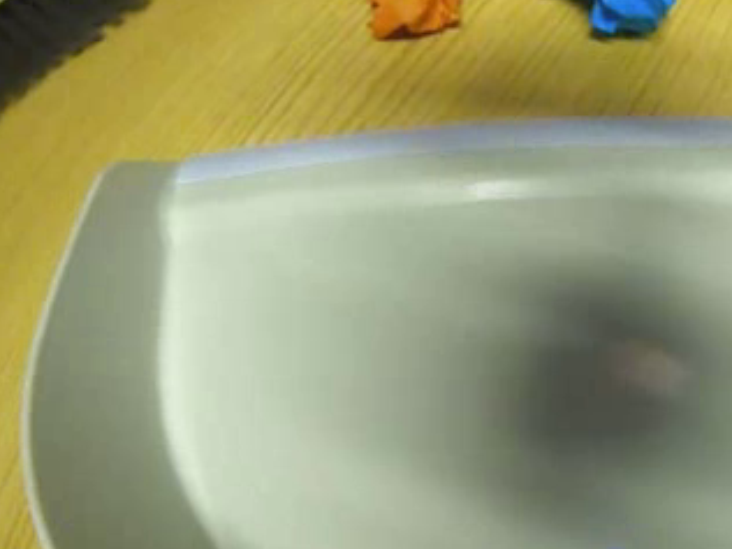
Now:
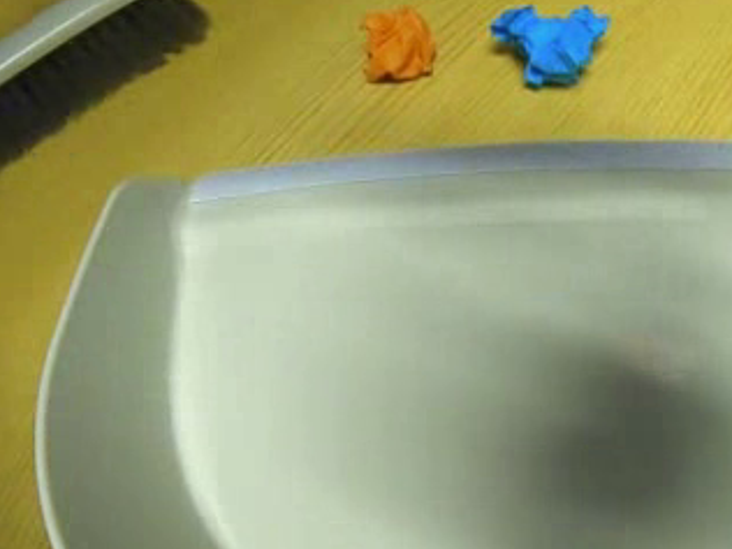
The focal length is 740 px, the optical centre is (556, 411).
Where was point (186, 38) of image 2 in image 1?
[127, 5]
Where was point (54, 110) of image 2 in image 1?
out of view
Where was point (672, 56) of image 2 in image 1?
out of view
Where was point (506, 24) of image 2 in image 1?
out of view
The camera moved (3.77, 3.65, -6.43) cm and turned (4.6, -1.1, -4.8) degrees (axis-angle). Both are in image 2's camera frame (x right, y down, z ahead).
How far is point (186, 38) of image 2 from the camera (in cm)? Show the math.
Match in image 1: (127, 5)
Lens distortion: too large to triangulate
Estimated depth ~ 29.3 cm
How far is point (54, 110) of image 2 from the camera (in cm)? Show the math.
Match in image 1: out of view, so can't triangulate
Estimated depth ~ 27.0 cm
